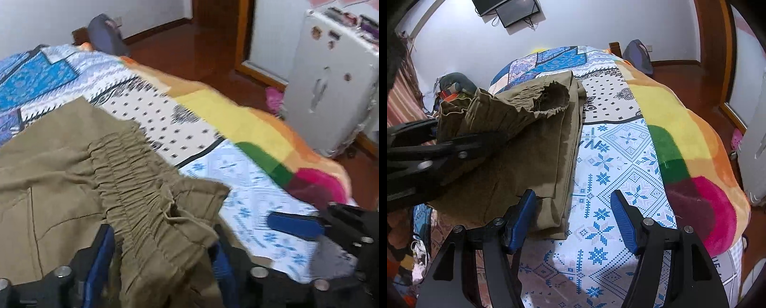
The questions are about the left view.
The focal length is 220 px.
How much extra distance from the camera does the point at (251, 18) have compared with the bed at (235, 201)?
About 33.8 inches.
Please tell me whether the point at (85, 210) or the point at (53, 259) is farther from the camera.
The point at (85, 210).
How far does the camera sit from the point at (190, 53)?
About 62.9 inches.
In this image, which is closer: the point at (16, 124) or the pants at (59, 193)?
The pants at (59, 193).
